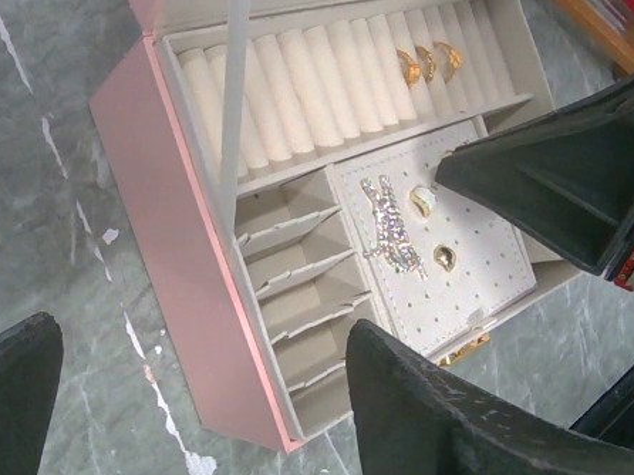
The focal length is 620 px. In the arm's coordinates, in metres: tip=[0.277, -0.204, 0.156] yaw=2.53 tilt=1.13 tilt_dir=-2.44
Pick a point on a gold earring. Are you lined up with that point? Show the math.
Gold earring: at (411, 68)
Where the gripper would land if lowered straight down: (56, 340)
Offset right in the picture ≈ 0.148 m
Offset up in the picture ≈ 0.137 m
Picture right, in the arm's axes = (cos(yaw), sin(yaw)) = (cos(2.53), sin(2.53)) = (-0.819, 0.574)
Picture up, in the arm's axes = (-sin(yaw), cos(yaw)) = (-0.574, -0.819)
Move = offset right × picture right + offset up × picture up = 0.148 × (-0.819, 0.574) + 0.137 × (-0.574, -0.819) = (-0.200, -0.027) m
Target = tip + move = (0.277, -0.204) + (-0.200, -0.027) = (0.077, -0.231) m
Length of the move = √((-0.200)² + (-0.027)²) = 0.202 m
Lined up (within 0.02 m)? 0.202 ≥ 0.02, so no
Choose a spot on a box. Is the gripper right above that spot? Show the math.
Box: at (248, 249)
Where the gripper would land if lowered straight down: (56, 340)
Offset right in the picture ≈ 0.059 m
Offset up in the picture ≈ 0.038 m
Picture right, in the arm's axes = (cos(yaw), sin(yaw)) = (cos(2.53), sin(2.53)) = (-0.819, 0.574)
Picture up, in the arm's axes = (-sin(yaw), cos(yaw)) = (-0.574, -0.819)
Move = offset right × picture right + offset up × picture up = 0.059 × (-0.819, 0.574) + 0.038 × (-0.574, -0.819) = (-0.070, 0.003) m
Target = tip + move = (0.277, -0.204) + (-0.070, 0.003) = (0.207, -0.201) m
Length of the move = √((-0.070)² + 0.003²) = 0.070 m
Lined up (within 0.02 m)? 0.070 ≥ 0.02, so no
